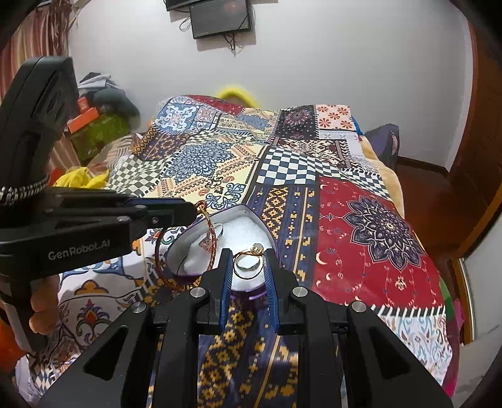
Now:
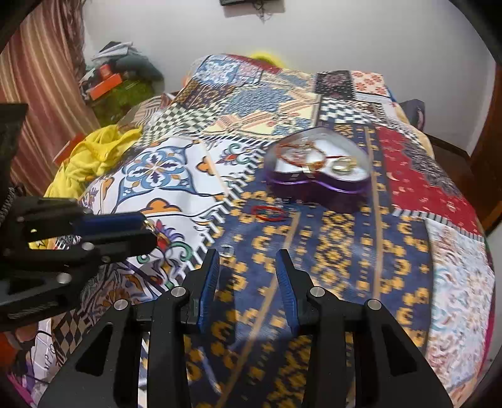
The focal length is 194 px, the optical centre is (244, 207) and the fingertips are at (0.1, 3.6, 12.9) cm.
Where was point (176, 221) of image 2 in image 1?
[103, 302]
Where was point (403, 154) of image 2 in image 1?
[346, 222]
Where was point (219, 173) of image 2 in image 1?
[145, 253]
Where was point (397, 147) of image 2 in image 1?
[340, 211]
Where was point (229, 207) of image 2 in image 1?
[144, 294]
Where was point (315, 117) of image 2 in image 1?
[250, 180]
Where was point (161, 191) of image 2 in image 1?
[94, 274]
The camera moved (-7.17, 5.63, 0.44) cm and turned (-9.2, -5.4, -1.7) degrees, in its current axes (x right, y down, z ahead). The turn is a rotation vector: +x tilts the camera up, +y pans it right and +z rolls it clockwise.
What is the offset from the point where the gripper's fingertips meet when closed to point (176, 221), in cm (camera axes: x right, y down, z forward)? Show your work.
In image 1: (103, 302)
Lens distortion: too large to triangulate
Estimated depth ≈ 16.1 cm
Right of the camera ≈ -5.9 cm
Down from the camera ≈ 1.2 cm
From the fingertips = (right, down, depth) − fingertips = (-5.9, 1.2, 16.1) − (0.1, 3.6, 12.9) = (-6.0, -2.4, 3.2) cm
Between the fingers? no
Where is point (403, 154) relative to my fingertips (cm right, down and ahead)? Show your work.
In image 1: (346, 222)
Lens distortion: too large to triangulate
Estimated depth ≈ 17.6 cm
Right of the camera ≈ 20.1 cm
Down from the camera ≈ -6.7 cm
From the fingertips = (right, down, depth) − fingertips = (20.1, -6.7, 17.6) − (0.1, 3.6, 12.9) = (20.0, -10.3, 4.7) cm
Between the fingers? no
